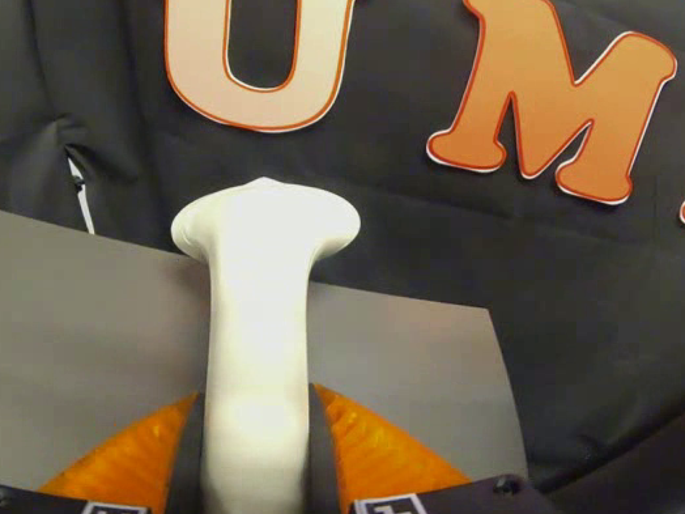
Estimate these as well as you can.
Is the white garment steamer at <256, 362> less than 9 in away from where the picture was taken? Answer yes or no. Yes.
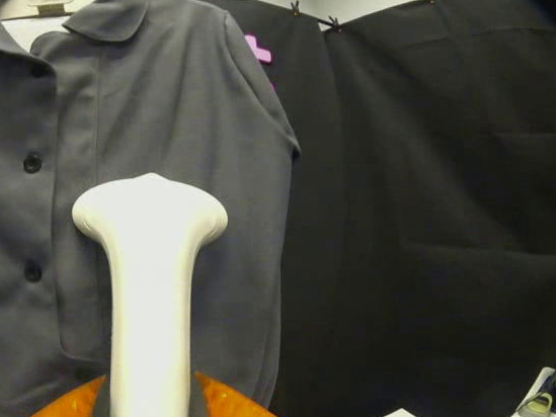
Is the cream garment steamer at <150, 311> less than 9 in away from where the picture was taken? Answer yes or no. Yes.
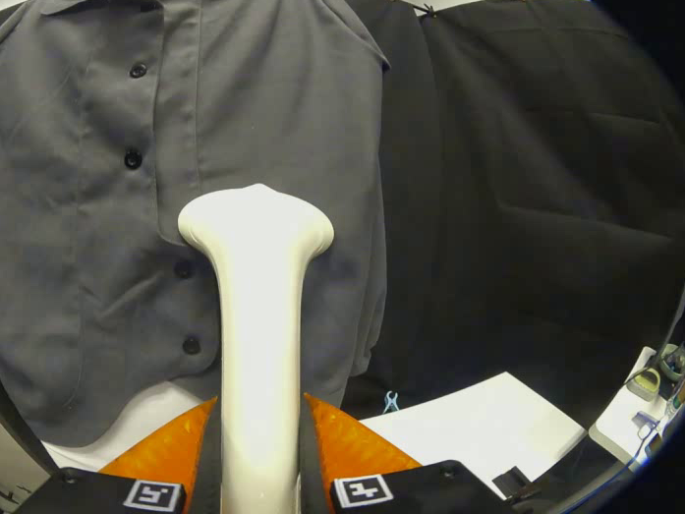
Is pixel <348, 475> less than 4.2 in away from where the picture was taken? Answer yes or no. Yes.
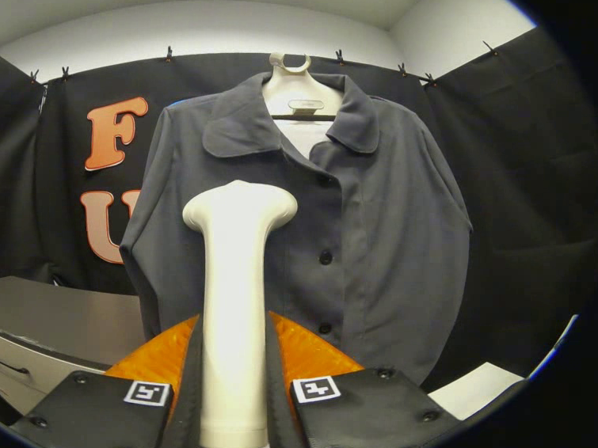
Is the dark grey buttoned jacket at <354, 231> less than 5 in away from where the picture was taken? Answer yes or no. No.
